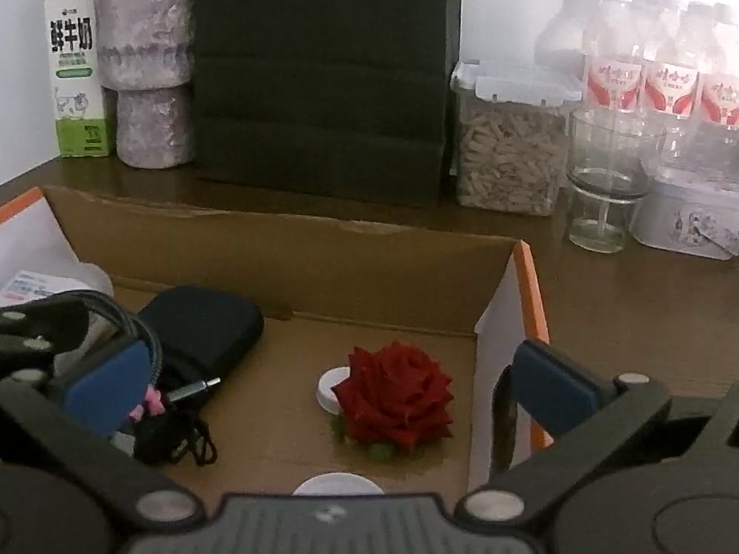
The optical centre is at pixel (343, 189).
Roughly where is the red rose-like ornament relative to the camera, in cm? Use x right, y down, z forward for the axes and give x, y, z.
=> (3.0, 8.7, 25.1)
